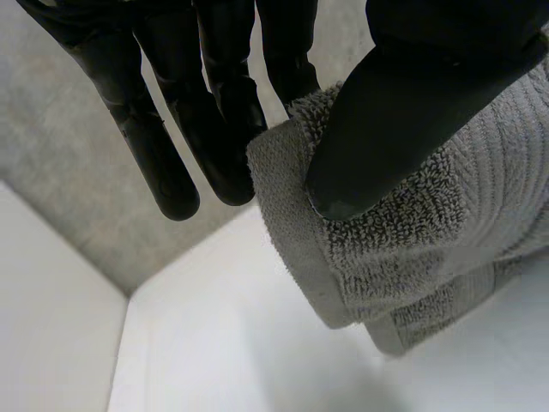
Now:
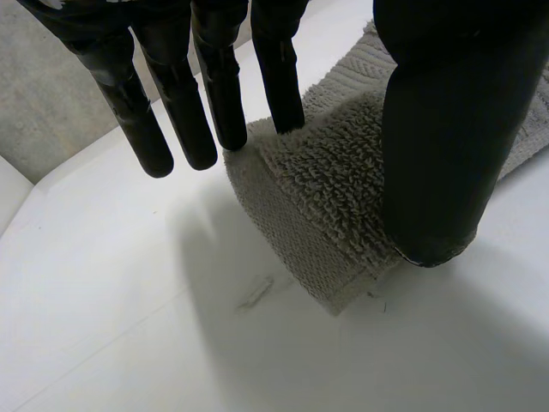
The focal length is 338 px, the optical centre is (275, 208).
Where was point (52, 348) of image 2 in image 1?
out of view
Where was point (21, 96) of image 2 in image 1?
[123, 229]
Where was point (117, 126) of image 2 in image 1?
[196, 246]
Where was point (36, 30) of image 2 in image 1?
[139, 180]
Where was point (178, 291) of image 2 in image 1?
out of view
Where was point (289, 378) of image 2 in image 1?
out of view
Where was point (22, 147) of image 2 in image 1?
[120, 267]
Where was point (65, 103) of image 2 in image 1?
[156, 231]
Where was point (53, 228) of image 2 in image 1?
[174, 384]
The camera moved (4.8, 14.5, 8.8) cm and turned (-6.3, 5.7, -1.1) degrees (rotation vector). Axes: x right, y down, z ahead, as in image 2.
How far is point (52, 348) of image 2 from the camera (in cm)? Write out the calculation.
Same point in image 1: out of view, so can't triangulate
Estimated depth ~ 17.2 cm
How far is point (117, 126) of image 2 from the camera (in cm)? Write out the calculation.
Same point in image 1: (196, 246)
Lens distortion: small
Corrected for the turn = (196, 246) rotated by (6.3, -5.7, 1.1) degrees = (160, 207)
Shift in y = 207 - 126 = 81 px
Pixels from centre = 207 - 208 = -1 px
Depth = (focal length * move down - pixels from centre * move ahead) / shift = (338 * 14.5 - (-1) * 8.8) / 81 = (4901 - (-8.8)) / 81 = 4909.8 / 81 = 60.6 cm
